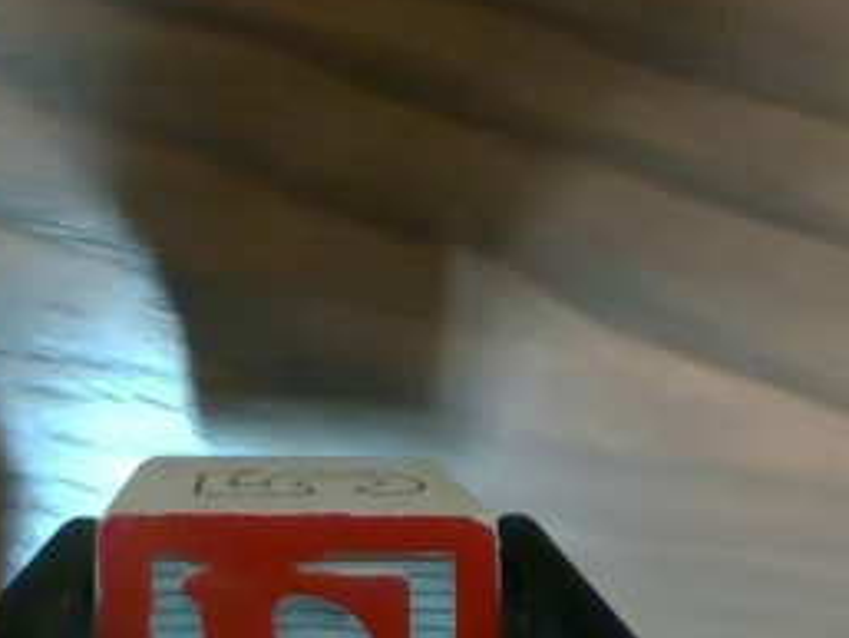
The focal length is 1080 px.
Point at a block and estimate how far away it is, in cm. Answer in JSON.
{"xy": [295, 570], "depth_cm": 7.5}
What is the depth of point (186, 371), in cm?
12.0
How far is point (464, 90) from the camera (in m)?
0.110
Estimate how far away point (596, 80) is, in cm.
10.9
